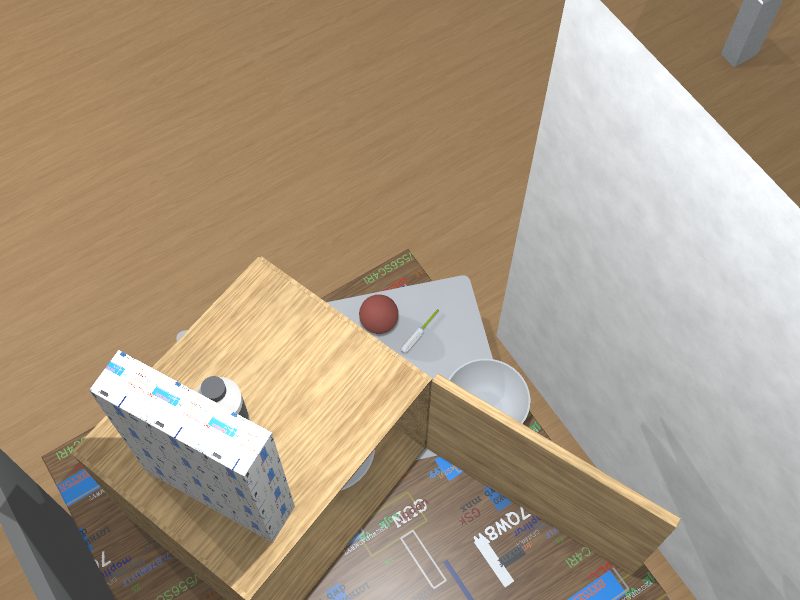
- camera-to-spot at 492,478 distance: 162 centimeters
- the ball at 378,314 → the box at 196,445 length: 67 centimeters
- measured distance the screwdriver at 415,336 to the spot at 492,478: 29 centimeters
